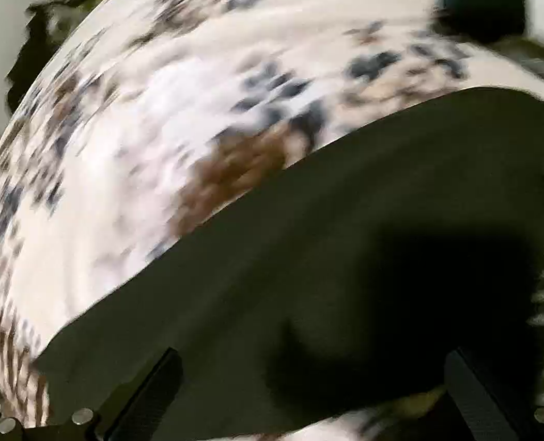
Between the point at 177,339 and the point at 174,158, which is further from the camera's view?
the point at 174,158

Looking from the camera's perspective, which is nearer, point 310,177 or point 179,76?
point 310,177

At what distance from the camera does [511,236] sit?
16.3 cm

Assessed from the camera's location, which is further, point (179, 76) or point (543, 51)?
point (179, 76)

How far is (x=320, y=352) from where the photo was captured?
17.5cm

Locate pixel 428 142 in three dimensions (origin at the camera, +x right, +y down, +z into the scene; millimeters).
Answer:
(108, -58, 203)

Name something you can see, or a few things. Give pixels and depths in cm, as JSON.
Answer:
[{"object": "dark striped garment", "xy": [361, 266], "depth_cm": 18.5}, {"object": "floral bedspread", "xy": [207, 121], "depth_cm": 27.9}]

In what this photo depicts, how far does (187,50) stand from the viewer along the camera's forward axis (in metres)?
0.332

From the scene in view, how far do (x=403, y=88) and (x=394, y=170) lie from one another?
0.087 m

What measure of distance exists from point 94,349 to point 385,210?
251 millimetres

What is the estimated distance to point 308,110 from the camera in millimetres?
250

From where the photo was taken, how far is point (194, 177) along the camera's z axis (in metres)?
0.261

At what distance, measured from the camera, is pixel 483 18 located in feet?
0.639

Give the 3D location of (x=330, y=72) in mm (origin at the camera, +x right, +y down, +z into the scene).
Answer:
(48, -132, 259)

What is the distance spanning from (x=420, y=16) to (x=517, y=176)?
205 millimetres

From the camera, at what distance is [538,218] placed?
0.527 feet

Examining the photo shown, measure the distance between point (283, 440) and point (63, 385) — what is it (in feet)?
0.704

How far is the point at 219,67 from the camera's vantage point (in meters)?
0.303
